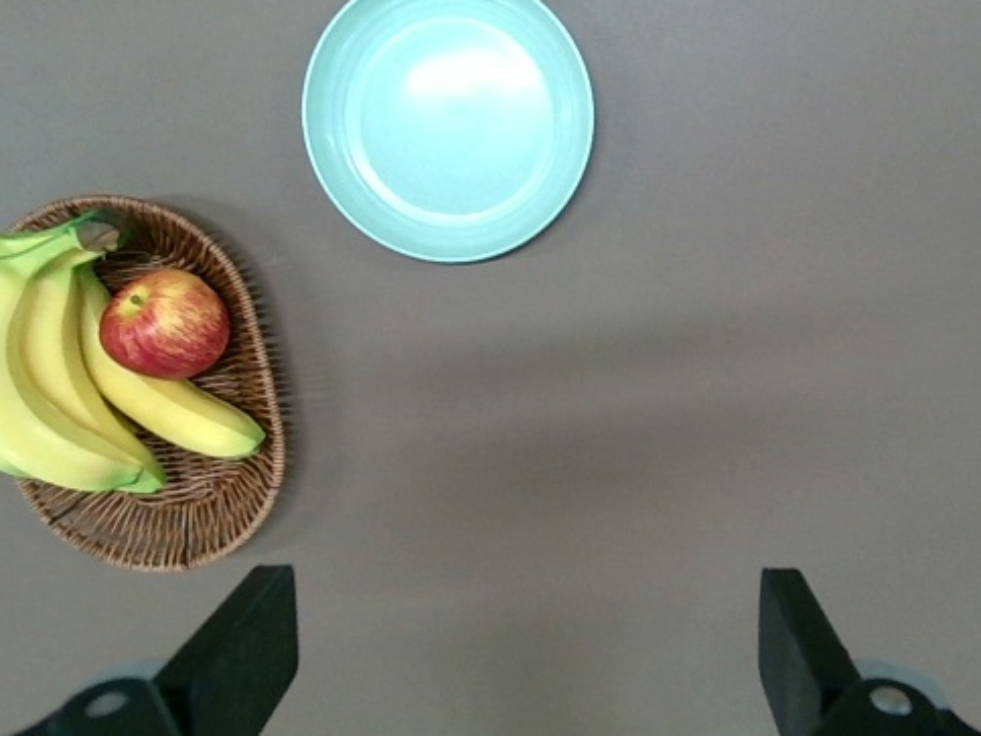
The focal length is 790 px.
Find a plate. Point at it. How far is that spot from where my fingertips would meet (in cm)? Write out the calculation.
Where the fingertips would meet: at (530, 583), depth ≈ 16.4 cm
Plate: at (448, 120), depth ≈ 54.9 cm
Ahead = object depth - fingertip depth = 54.9 - 16.4 = 38.5 cm
Right of the fingertips ≈ -8.1 cm
Down from the fingertips ≈ -17.8 cm
Distance = sqrt(ahead^2 + right^2 + down^2) = sqrt(38.5^2 + (-8.1)^2 + (-17.8)^2) = 43.2 cm
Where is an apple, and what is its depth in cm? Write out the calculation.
Pixel: (165, 327)
Edges: (125, 286), (206, 368)
Apparent span = sqrt((206 - 125)^2 + (368 - 286)^2) = 115 px
Physical span ≈ 7.5 cm
Distance = focal length * physical span / apparent span = 790 * 7.5 / 115 = 51.5 cm
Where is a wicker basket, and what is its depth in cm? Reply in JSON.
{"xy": [215, 501], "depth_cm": 59.0}
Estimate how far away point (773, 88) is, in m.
0.55
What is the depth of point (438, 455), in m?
0.59
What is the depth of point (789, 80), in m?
0.55
